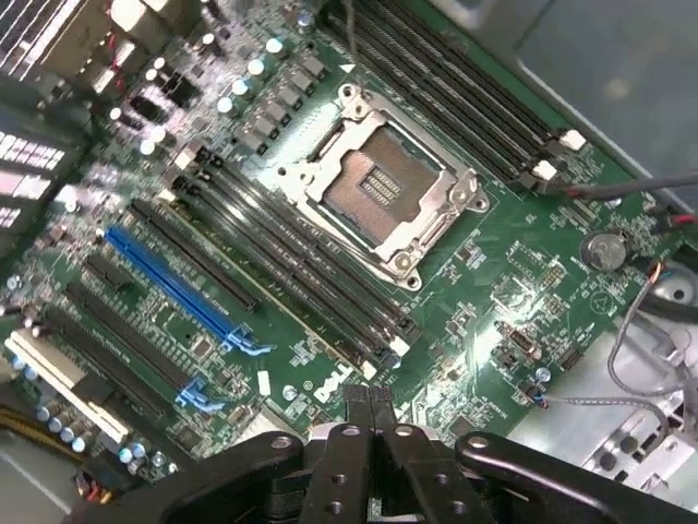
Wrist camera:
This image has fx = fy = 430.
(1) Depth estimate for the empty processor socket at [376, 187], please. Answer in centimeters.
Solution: 23.5cm or so.
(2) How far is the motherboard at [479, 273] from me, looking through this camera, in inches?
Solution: About 9.3in.
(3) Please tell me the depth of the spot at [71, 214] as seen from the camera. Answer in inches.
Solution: I'd say 9.8in.
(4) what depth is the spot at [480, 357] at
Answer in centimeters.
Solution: 23.7cm or so.
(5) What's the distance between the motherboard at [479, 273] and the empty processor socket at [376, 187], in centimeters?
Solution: Around 7.3cm.
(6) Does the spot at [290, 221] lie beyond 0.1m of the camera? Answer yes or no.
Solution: Yes
